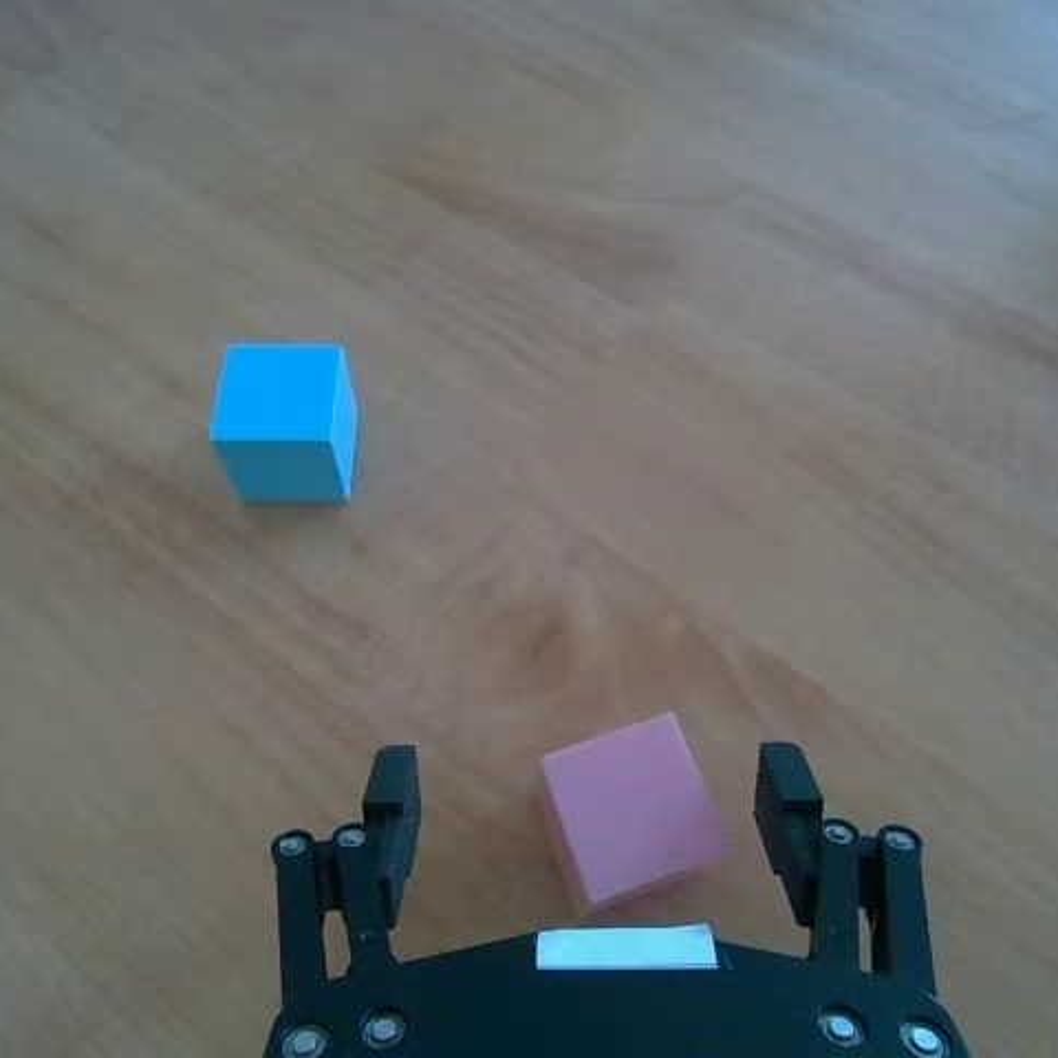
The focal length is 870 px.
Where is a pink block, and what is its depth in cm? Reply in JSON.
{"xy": [631, 810], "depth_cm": 17.2}
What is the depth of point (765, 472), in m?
0.247
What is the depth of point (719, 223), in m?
0.294
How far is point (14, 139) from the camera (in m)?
0.304
